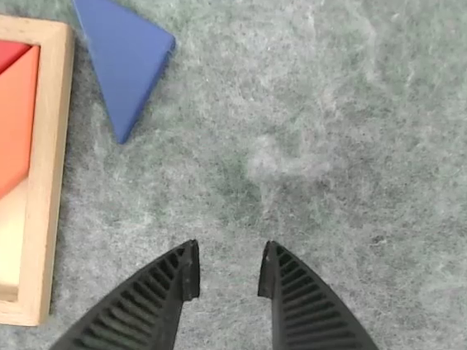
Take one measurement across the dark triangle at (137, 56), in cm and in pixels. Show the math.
True size ≈ 3.4 cm
Opposite edges: (94, 71), (174, 45)
Size in pixels = √((174 - 94)² + (71 - 45)²) = 84 px
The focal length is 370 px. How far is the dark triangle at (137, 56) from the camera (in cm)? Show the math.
Distance from the camera = focal length · true size / size in pixels = 370 · 3.4 / 84 = 15.0 cm
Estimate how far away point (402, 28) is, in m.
0.15
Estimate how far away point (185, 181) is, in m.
0.16
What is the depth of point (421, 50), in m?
0.15
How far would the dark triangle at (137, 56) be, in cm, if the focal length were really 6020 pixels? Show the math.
Distance from the camera = focal length · true size / size in pixels = 6020 · 3.4 / 84 = 243.7 cm
